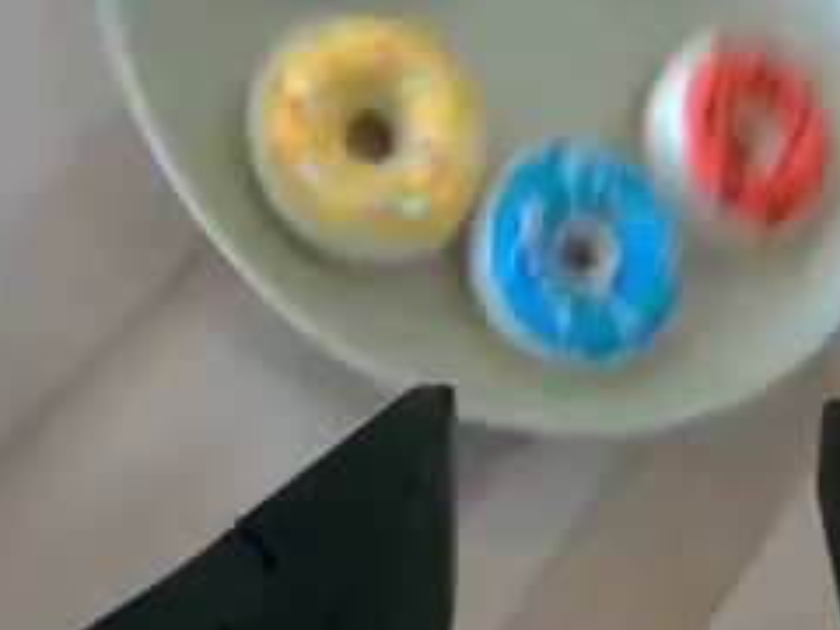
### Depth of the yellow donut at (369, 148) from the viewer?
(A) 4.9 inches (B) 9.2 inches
(B) 9.2 inches

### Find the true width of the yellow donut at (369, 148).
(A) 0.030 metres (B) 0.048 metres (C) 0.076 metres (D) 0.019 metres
(B) 0.048 metres

